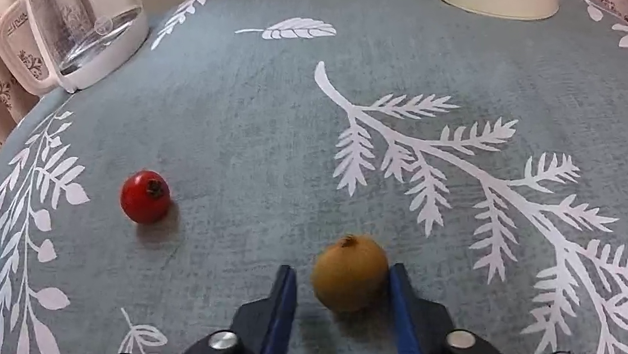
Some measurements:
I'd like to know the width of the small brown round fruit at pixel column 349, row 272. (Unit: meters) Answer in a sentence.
That'd be about 0.029 meters.

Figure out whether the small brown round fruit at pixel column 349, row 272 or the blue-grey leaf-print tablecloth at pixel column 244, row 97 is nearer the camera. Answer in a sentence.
The small brown round fruit is in front.

